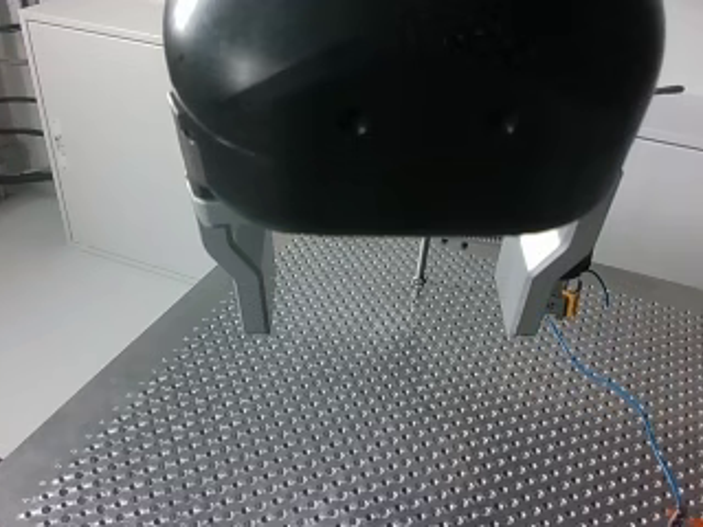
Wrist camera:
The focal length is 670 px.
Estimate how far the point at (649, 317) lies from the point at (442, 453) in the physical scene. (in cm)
about 37.4 cm
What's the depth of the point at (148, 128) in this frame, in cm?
about 175.5 cm
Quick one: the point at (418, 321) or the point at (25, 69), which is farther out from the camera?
the point at (25, 69)
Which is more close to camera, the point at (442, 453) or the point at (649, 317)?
the point at (442, 453)
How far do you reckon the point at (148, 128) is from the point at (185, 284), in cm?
about 48.4 cm
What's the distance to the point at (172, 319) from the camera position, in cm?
about 77.8 cm
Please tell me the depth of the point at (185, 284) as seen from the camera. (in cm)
about 199.9 cm
